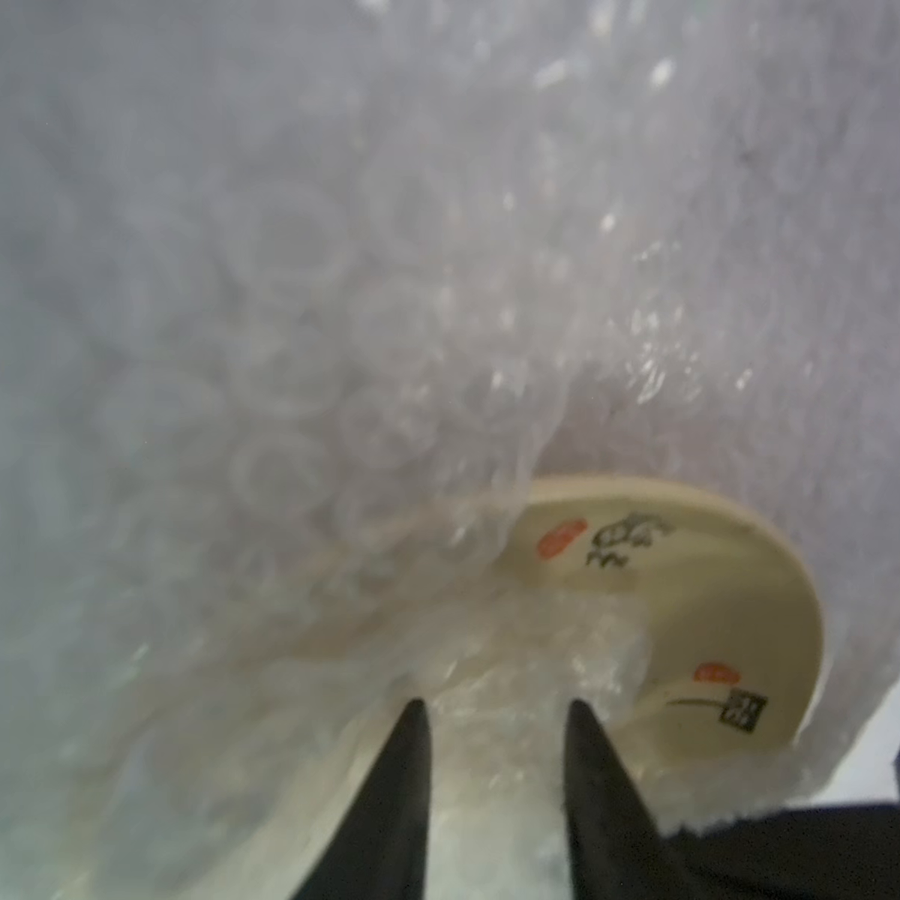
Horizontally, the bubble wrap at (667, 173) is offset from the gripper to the right.
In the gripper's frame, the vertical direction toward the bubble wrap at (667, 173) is up.
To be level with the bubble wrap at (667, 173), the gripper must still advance 0.8 inches.
